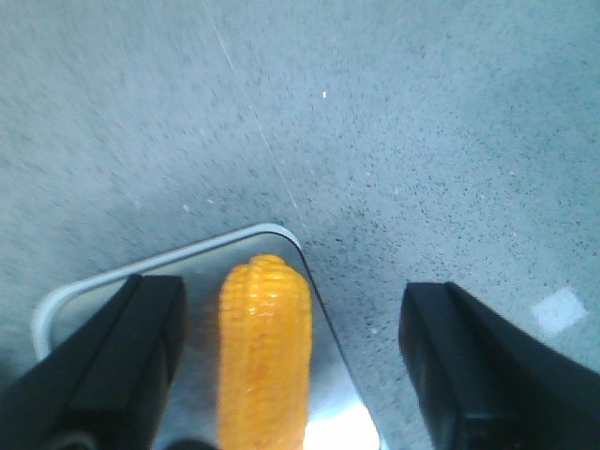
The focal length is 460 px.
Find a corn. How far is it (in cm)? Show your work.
Pixel: (265, 316)
Edges: (220, 352), (309, 353)
Size in the image = sqrt((309 - 220)^2 + (353 - 352)^2) = 89 px
Actual size: about 4.1 cm
Depth = focal length * actual size / size in the image = 460 * 4.1 / 89 = 21.2 cm
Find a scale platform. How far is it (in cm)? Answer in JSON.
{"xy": [340, 422], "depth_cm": 24.0}
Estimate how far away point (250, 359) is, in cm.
20.0
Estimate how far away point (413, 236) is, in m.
0.332
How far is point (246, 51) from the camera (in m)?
0.350
